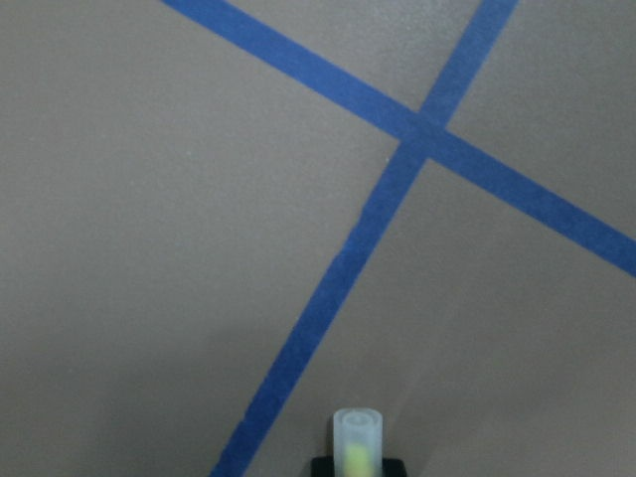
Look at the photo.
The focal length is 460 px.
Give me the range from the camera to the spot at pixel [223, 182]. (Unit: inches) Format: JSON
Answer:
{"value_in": 5.9}
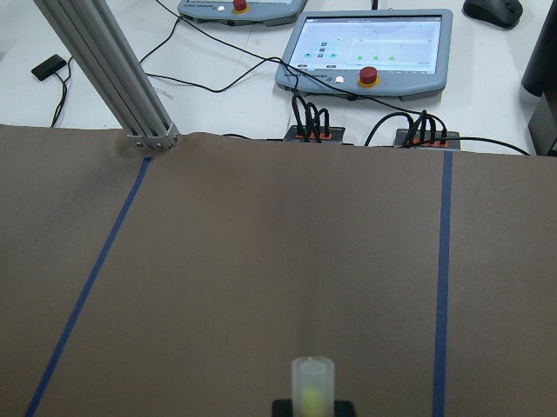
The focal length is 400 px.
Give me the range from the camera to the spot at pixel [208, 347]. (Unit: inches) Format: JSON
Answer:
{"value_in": 16.5}
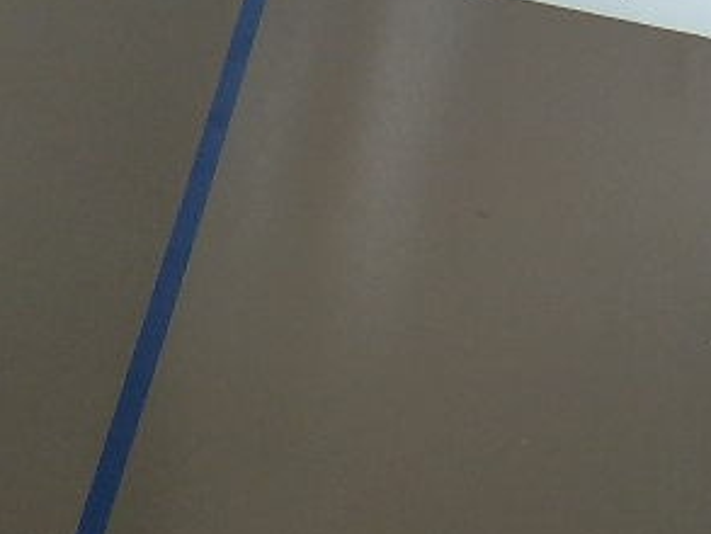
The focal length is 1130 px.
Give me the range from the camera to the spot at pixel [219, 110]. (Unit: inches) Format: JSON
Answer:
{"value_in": 20.1}
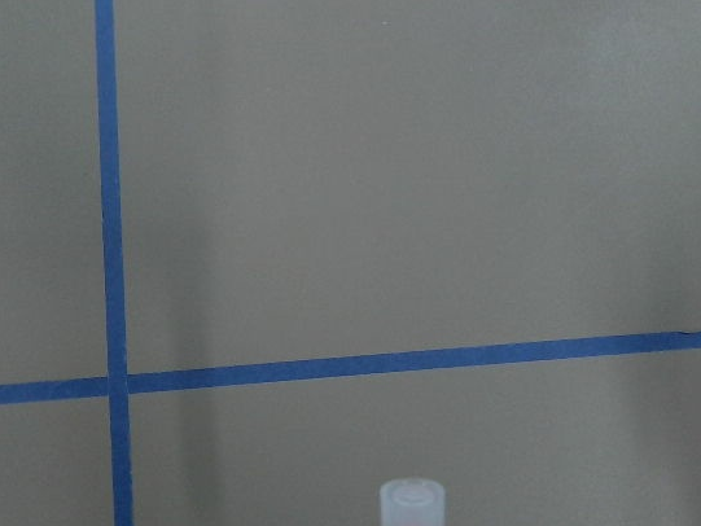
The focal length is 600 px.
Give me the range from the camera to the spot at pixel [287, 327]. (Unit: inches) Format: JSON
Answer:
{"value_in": 12.8}
